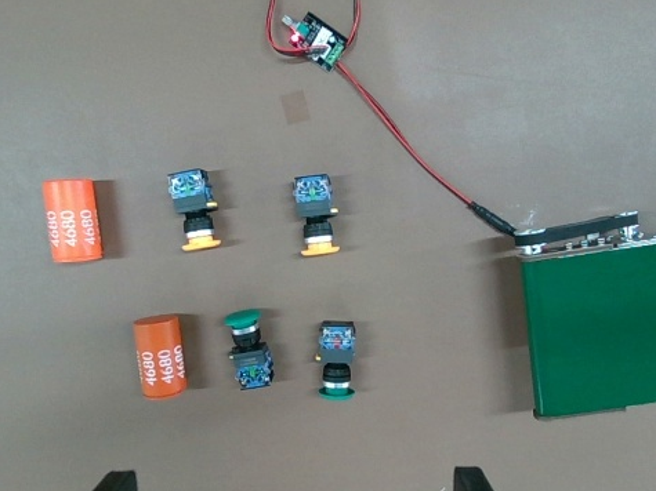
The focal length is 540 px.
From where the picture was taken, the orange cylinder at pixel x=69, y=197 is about 20 in away.
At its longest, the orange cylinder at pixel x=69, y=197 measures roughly 3 in.
